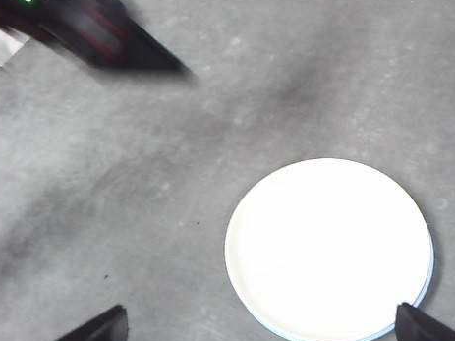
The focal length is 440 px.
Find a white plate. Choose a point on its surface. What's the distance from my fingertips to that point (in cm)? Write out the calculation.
Where the fingertips would meet: at (264, 318), depth ≈ 12.3 cm
White plate: at (328, 245), depth ≈ 47.3 cm
Ahead = object depth − fingertip depth = 47.3 − 12.3 = 35.0 cm
Right of the fingertips ≈ 7.1 cm
Down from the fingertips ≈ 0.6 cm
Total distance = √(ahead² + right² + down²) = √(35.0² + 7.1² + 0.6²) = 35.7 cm
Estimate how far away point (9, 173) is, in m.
0.65
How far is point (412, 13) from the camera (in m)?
0.66
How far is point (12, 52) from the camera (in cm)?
83.9
